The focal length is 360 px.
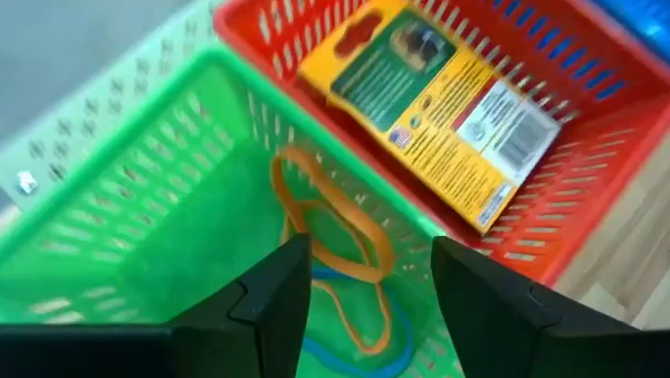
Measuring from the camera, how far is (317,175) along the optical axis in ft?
0.47

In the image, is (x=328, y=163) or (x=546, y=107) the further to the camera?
(x=546, y=107)

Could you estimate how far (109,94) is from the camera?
0.614ft

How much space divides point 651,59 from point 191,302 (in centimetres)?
21.7

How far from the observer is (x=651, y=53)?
0.14 metres

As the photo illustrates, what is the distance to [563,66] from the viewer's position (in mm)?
163

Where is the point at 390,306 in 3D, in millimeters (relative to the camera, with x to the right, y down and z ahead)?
(26, 55, 168)

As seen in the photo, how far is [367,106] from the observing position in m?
0.17

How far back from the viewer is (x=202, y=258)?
169 mm

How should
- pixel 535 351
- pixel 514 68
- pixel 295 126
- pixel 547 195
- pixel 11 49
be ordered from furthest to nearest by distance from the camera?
pixel 11 49, pixel 514 68, pixel 547 195, pixel 295 126, pixel 535 351

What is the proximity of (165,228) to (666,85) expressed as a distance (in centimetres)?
21.8

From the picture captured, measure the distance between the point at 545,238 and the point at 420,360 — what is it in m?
0.08

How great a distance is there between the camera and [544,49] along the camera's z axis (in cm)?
16.4

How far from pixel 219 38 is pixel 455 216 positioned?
12.5 cm

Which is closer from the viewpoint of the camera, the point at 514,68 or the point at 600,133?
the point at 600,133

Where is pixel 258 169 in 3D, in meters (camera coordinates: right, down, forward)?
(-0.037, -0.009, 0.176)

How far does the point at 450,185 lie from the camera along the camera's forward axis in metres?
0.17
